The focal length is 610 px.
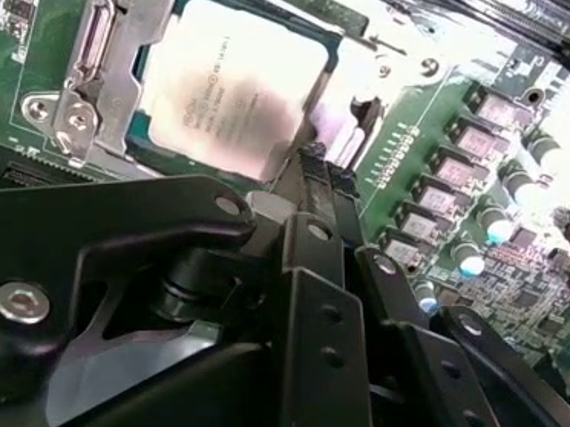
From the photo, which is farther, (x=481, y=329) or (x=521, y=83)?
(x=521, y=83)

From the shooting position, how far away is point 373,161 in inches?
7.16

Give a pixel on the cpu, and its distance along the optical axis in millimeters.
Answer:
(226, 95), 161 millimeters

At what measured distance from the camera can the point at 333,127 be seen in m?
0.161

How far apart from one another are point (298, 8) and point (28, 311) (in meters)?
0.114

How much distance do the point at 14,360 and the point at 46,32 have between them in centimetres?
11.9

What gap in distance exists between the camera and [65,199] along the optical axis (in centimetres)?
8.9

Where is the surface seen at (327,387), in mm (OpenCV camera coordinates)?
(5, 22, 75)

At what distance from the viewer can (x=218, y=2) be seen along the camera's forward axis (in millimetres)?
152

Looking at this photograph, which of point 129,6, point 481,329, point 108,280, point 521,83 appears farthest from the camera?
point 521,83

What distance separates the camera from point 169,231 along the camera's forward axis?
0.097 m

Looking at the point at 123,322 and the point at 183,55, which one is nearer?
the point at 123,322

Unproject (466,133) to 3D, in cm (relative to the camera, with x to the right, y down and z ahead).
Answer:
(5.0, -2.2, 17.1)

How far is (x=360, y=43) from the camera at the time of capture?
153 mm

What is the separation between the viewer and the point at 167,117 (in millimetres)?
165

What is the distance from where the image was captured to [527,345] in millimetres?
224

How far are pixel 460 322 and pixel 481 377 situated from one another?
0.040 feet

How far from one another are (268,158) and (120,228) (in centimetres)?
8.7
